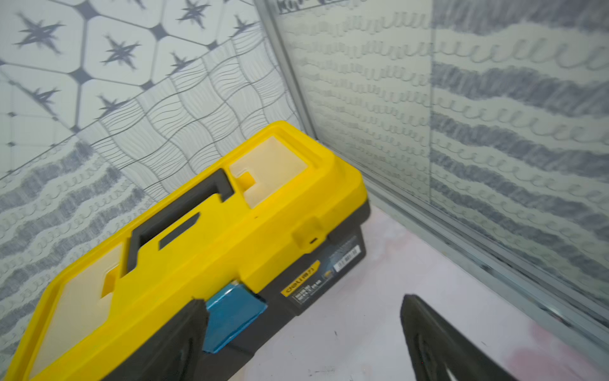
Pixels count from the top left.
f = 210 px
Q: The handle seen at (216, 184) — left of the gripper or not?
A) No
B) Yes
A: B
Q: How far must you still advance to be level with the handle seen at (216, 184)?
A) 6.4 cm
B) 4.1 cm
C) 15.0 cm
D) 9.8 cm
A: C
